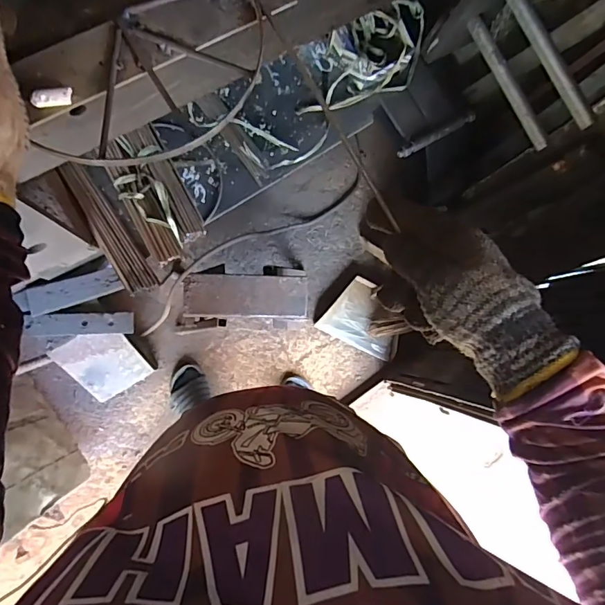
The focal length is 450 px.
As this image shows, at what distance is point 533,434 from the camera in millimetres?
325

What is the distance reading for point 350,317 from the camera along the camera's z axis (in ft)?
4.331

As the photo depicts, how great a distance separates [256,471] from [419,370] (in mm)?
955

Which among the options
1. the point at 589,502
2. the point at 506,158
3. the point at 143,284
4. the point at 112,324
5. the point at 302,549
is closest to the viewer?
the point at 302,549

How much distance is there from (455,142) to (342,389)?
74.1 cm

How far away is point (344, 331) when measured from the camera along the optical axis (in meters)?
1.324

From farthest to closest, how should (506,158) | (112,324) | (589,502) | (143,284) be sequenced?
(506,158)
(112,324)
(143,284)
(589,502)

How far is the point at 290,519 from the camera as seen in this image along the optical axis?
0.253 m

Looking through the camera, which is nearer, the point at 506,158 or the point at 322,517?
the point at 322,517

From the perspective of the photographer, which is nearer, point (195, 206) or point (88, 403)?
point (195, 206)

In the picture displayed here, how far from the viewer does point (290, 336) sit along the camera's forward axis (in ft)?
4.291

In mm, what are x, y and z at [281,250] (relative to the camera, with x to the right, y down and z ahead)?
(-62, -151, 1327)

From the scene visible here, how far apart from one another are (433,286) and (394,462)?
0.445 ft

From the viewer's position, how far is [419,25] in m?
0.989

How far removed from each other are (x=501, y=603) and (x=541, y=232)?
92.7cm

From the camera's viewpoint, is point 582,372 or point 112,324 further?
point 112,324

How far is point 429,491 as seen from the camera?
334mm

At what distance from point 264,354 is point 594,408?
3.437 ft

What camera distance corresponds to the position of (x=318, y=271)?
1330 millimetres

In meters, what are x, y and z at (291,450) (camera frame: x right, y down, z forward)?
(-0.007, 0.096, 0.294)

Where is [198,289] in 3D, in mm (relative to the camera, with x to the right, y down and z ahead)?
(-233, -29, 1014)

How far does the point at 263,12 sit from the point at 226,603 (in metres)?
0.418

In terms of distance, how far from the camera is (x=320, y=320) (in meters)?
1.305
